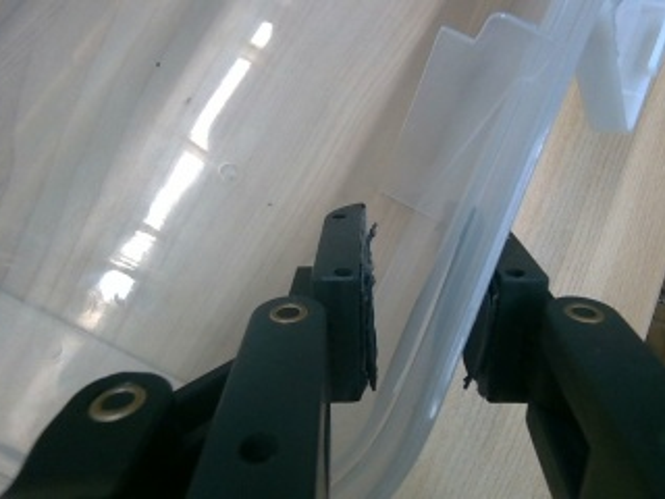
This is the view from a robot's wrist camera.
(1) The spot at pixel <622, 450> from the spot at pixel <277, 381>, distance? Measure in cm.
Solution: Around 4.3 centimetres.
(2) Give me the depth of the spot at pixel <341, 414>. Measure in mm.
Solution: Around 153 millimetres.
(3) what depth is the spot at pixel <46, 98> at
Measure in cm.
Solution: Around 17.8 centimetres.
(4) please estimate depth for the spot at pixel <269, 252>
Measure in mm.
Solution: Around 167 millimetres.
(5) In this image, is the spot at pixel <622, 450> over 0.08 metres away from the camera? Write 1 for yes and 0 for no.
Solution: 0
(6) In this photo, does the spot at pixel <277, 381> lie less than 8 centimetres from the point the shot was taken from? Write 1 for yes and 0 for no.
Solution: 1
